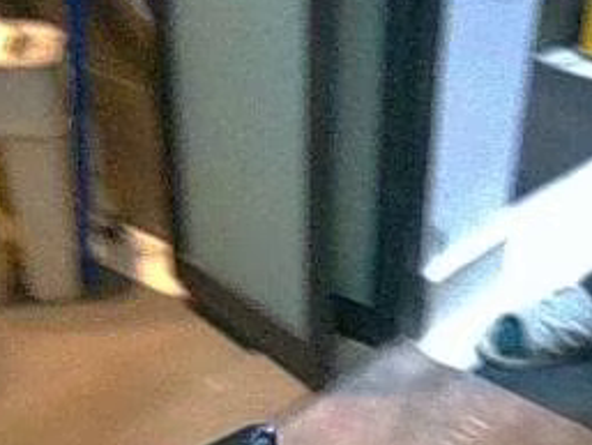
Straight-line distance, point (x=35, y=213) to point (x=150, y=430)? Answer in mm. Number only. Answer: 359
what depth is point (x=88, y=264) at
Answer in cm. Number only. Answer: 132
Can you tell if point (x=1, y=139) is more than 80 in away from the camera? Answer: no
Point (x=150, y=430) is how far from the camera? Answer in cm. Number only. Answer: 104
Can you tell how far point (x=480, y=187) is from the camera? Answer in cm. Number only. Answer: 118
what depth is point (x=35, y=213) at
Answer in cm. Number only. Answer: 125
